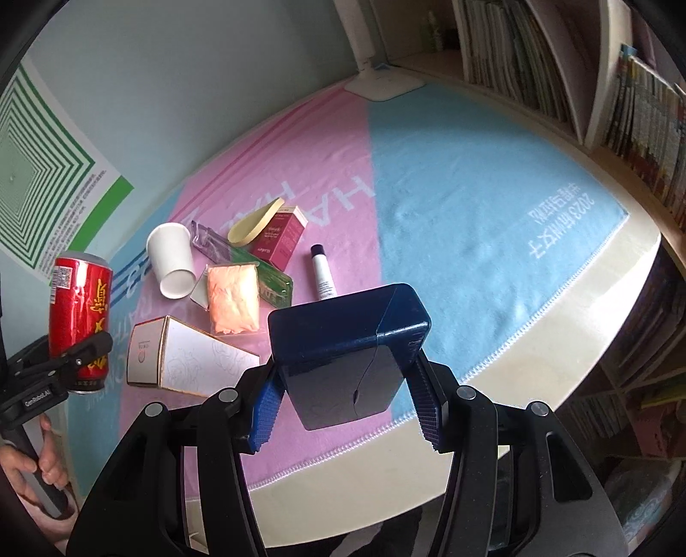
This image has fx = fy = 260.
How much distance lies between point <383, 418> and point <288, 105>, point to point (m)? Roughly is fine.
0.62 meters

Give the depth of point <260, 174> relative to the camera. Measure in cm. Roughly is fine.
37 centimeters

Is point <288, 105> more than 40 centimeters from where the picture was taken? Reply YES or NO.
YES

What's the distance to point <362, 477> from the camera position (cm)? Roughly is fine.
16 centimeters

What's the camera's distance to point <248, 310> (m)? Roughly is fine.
0.22 meters

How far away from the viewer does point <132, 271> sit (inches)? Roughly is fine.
16 inches

